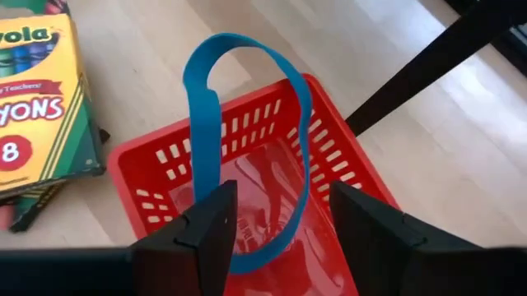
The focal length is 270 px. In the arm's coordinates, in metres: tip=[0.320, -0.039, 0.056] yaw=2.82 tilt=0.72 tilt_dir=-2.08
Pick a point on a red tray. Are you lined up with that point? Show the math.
Red tray: pixel (272, 205)
Spot straight below the gripper: (259, 212)
Offset right in the image ≈ 0.009 m
Offset up in the image ≈ 0.004 m
Image right, in the arm's axes = (cos(yaw), sin(yaw)) = (cos(2.82), sin(2.82)) = (-0.949, 0.316)
Image up, in the arm's axes = (-sin(yaw), cos(yaw)) = (-0.316, -0.949)
Move = offset right * image right + offset up * image up = 0.009 * (-0.949, 0.316) + 0.004 * (-0.316, -0.949) = (-0.010, -0.001) m
Target = tip + move = (0.320, -0.039) + (-0.010, -0.001) = (0.310, -0.040) m
Distance to move = sqrt((-0.010)^2 + (-0.001)^2) = 0.010 m
Lined up (within 0.02 m)? 0.010 < 0.02, so yes
